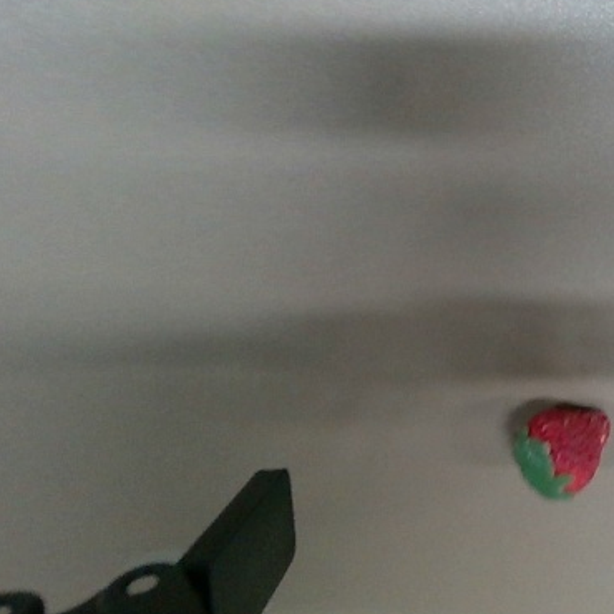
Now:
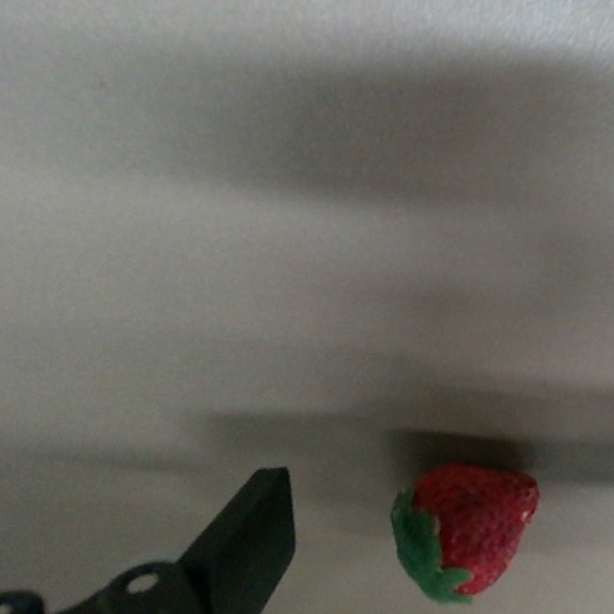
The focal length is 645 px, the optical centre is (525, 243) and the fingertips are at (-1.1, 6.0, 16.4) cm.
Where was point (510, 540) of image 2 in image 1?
[595, 457]
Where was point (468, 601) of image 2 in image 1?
[571, 497]
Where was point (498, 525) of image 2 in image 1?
[586, 447]
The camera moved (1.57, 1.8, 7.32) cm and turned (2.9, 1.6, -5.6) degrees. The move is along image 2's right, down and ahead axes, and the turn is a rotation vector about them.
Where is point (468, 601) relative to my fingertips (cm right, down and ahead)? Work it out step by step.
In image 1: (571, 497)
Lens distortion: small
With the camera's turn undone = (571, 497) rotated by (-2.9, -1.6, 5.6) degrees = (527, 538)
Disparity in y = 538 - 601 = -63 px
Pixels from centre = 538 - 243 = 295 px
Depth = (focal length * move down - pixels from centre * move ahead) / disparity = (645 * 1.8 - 295 * 7.32) / (-63) = (1161 - 2159.4) / (-63) = -998.4 / (-63) = 15.8 cm
Right of the camera = (x - centre x) * depth / focal length = (468 - 525) * 15.8 / 645 = -1.4 cm
Down from the camera = (y - centre y) * depth / focal length = (601 - 243) * 15.8 / 645 = 8.8 cm
Offset = (right, down, depth) - fingertips = (-1.4, 8.8, 15.8) - (-1.1, 6.0, 16.4) = (-0.3, 2.8, -0.6) cm
If I closed now, would that point be between the fingertips? no
